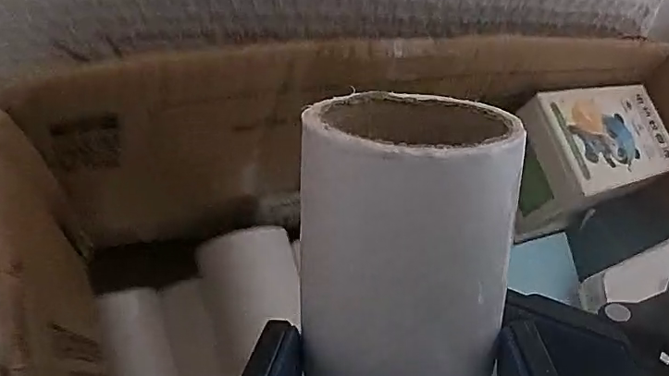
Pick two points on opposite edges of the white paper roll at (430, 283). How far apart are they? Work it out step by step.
True size ≈ 4.0 cm
Edges: (301, 267), (505, 293)
Size in pixels = √((505 − 301)² + (293 − 267)²) = 206 px
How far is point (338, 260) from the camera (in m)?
0.102
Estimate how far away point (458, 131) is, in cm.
12.2
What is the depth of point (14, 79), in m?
0.119
